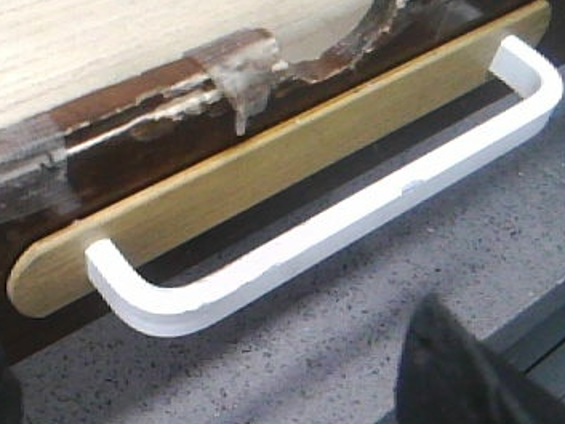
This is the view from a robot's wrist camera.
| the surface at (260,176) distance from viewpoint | 22 cm. |
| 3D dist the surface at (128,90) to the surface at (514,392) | 12 cm. |
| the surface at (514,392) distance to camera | 9 cm. |
